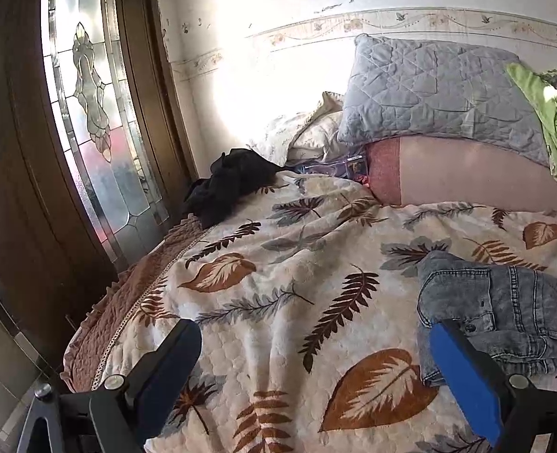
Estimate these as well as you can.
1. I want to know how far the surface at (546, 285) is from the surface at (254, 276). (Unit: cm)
51.7 cm
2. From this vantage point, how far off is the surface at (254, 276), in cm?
53.6 cm
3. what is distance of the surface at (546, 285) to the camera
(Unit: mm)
286 mm
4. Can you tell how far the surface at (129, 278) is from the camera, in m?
0.602 m
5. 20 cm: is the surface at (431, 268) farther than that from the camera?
yep
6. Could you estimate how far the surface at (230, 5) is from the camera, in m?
0.937 m
